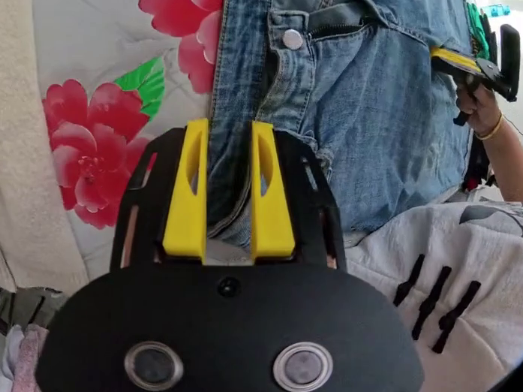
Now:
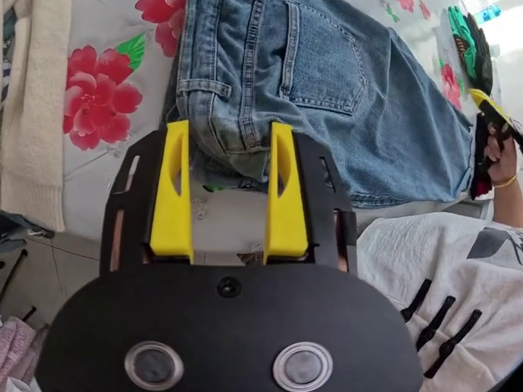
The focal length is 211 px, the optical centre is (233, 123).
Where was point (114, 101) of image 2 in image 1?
[128, 163]
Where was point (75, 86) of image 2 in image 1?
[65, 146]
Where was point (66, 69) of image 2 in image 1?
[44, 121]
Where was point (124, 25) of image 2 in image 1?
[123, 42]
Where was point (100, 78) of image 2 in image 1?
[99, 132]
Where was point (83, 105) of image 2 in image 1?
[84, 172]
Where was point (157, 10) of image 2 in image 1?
[176, 12]
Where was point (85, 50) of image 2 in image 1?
[68, 87]
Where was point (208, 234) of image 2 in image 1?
hidden
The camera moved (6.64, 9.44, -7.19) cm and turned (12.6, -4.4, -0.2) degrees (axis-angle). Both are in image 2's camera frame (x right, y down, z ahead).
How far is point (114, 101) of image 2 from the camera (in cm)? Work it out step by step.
In image 1: (128, 163)
Lens distortion: too large to triangulate
Depth ≈ 22.6 cm
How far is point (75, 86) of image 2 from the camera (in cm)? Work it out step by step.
In image 1: (65, 146)
Lens distortion: too large to triangulate
Depth ≈ 21.5 cm
